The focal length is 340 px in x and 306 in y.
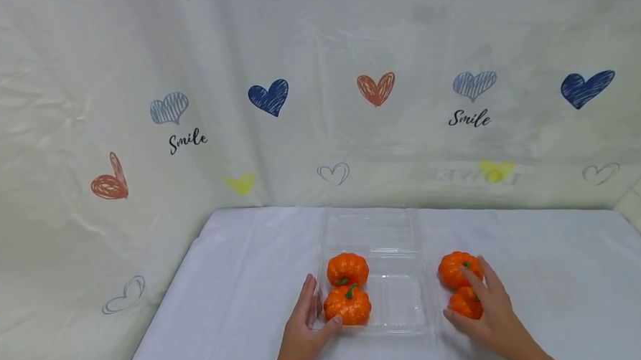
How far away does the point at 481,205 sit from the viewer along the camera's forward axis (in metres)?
0.852

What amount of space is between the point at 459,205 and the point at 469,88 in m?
0.362

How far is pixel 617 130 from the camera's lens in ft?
2.095

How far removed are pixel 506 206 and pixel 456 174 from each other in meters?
0.173

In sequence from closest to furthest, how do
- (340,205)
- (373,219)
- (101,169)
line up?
(101,169), (373,219), (340,205)

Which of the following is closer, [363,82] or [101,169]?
[101,169]

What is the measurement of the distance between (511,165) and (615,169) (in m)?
0.223

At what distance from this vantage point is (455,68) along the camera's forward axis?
62.6 centimetres

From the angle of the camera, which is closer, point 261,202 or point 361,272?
point 361,272

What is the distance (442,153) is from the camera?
77.4cm

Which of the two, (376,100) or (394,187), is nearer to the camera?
(376,100)

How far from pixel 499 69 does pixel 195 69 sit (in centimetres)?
56.2

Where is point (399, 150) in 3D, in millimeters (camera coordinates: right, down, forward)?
(186, -76, 778)

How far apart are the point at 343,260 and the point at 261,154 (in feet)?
1.064

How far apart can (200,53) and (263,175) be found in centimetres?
32.9

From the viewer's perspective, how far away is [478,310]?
0.538m

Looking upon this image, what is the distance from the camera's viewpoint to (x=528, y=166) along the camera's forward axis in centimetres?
74.7

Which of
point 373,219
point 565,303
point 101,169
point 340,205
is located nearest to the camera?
point 101,169

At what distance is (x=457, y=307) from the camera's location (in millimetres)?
568

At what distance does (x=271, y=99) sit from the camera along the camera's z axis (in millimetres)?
685

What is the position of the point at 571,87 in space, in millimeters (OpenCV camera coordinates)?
(482, -198, 609)

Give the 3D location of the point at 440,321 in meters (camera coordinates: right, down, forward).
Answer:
(0.213, 0.280, 0.591)

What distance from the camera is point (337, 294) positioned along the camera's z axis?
1.985ft
